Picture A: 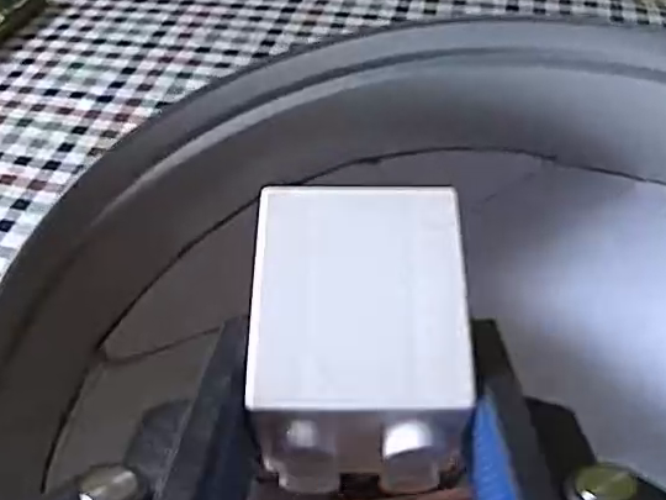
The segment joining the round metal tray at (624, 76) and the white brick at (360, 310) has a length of 163 mm.
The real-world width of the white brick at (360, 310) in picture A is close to 32 mm.
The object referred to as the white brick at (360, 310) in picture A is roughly 45 mm long.
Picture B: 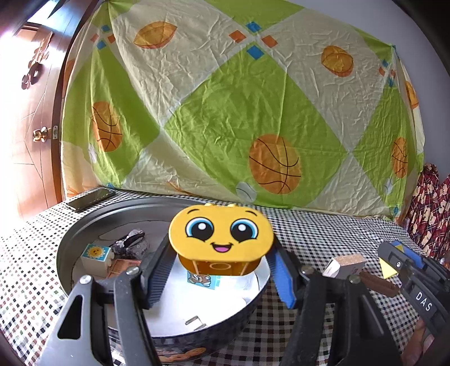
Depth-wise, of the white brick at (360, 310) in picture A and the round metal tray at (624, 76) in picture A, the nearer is the white brick.
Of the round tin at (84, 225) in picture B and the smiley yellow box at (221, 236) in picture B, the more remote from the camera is the round tin.
